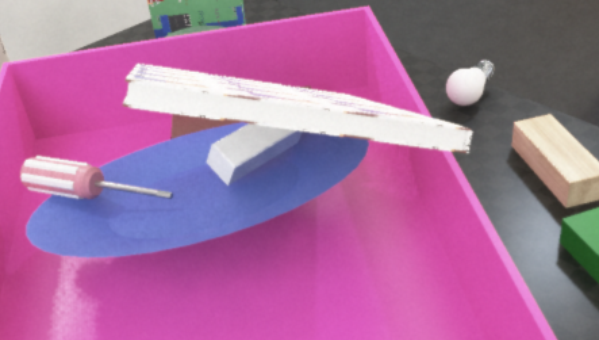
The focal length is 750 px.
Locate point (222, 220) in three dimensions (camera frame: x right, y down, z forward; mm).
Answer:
(-44, 29, 430)

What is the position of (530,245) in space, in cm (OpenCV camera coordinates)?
(15.0, 4.9, 48.7)

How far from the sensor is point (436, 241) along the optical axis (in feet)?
1.621

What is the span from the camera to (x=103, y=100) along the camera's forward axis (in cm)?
63.5

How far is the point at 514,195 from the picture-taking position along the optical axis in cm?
52.9

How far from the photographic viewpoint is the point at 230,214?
0.436 m

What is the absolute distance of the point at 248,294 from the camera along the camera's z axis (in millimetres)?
471

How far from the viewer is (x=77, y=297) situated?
19.05 inches

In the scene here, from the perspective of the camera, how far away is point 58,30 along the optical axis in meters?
1.020

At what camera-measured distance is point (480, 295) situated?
0.421m

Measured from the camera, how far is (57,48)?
1.028 meters
